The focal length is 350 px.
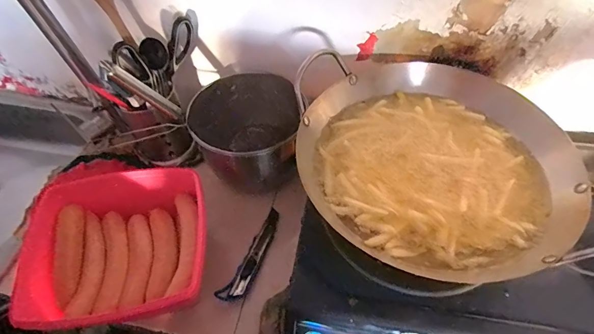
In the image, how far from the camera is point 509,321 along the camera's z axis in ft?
1.282

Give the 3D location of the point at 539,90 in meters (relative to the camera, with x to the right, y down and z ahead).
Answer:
(0.363, -0.115, 0.526)

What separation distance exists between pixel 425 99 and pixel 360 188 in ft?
0.604

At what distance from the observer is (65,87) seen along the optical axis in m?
0.752

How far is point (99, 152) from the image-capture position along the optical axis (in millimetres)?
675

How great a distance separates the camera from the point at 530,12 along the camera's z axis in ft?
1.475

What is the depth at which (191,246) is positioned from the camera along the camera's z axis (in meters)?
0.471

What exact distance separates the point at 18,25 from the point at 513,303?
91.7 centimetres

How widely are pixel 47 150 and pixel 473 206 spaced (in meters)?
0.959

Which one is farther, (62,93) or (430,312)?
(62,93)

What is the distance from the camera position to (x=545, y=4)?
0.438 metres

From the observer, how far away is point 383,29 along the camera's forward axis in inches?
19.86

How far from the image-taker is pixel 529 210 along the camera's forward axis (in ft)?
1.276

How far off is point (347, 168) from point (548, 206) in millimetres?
224

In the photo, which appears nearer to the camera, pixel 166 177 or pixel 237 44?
pixel 166 177

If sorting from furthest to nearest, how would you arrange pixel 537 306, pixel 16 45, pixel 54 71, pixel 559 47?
1. pixel 54 71
2. pixel 16 45
3. pixel 559 47
4. pixel 537 306

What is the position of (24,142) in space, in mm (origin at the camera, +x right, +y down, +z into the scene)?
(-675, -60, 872)

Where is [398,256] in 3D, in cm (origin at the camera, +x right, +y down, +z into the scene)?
(10.4, 9.2, 36.3)

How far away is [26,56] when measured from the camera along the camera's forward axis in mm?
796

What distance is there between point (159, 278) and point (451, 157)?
1.339ft

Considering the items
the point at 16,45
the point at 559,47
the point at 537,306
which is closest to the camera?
the point at 537,306

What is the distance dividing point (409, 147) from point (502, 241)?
148 mm

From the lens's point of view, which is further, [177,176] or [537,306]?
[177,176]
